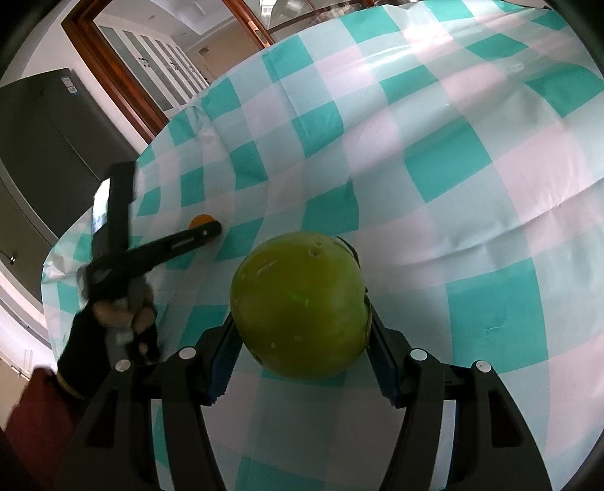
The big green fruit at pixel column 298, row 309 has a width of 5 cm.
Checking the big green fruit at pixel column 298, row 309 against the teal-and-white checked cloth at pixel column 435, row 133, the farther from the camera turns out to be the teal-and-white checked cloth.
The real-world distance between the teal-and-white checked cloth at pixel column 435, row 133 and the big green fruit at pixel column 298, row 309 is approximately 15 cm.
